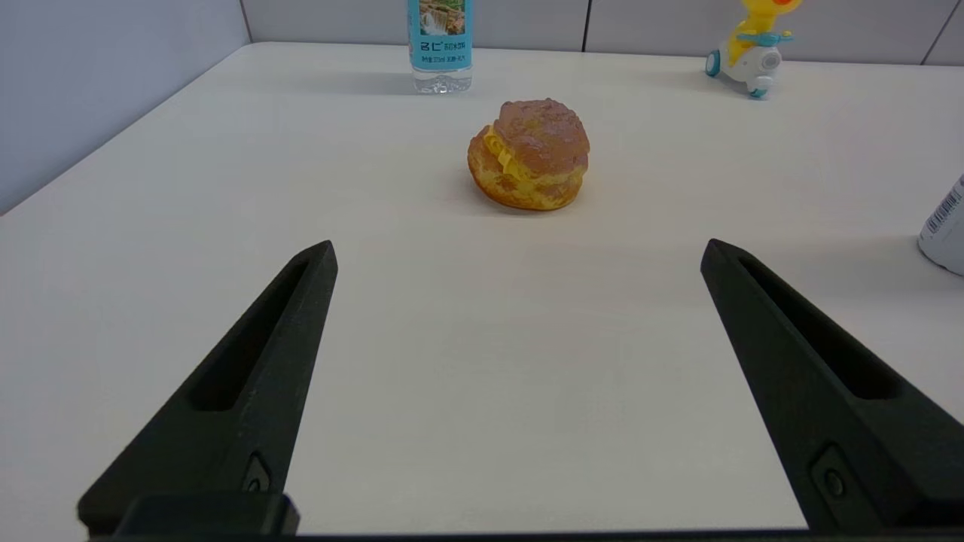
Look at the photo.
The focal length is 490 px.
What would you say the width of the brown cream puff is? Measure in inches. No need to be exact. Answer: 3 inches
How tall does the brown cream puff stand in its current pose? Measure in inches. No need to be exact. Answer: 2 inches
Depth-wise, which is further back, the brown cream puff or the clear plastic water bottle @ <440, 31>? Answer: the clear plastic water bottle
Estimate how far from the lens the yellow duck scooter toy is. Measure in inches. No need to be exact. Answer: 18 inches
